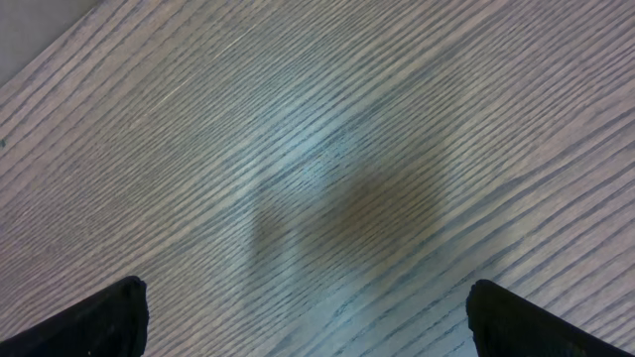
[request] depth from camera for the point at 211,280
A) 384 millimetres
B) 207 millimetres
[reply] B
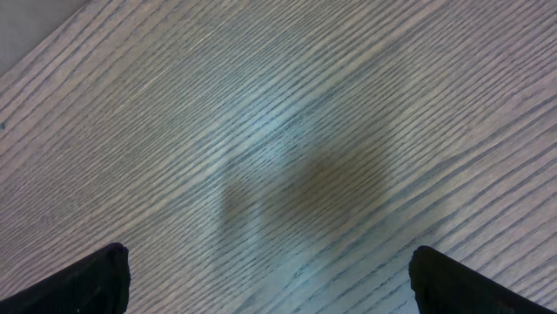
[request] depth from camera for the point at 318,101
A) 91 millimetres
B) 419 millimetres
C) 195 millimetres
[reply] C
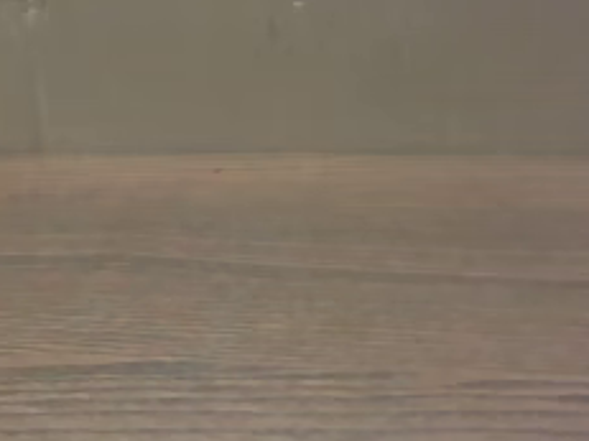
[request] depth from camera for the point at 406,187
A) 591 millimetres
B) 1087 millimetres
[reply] A
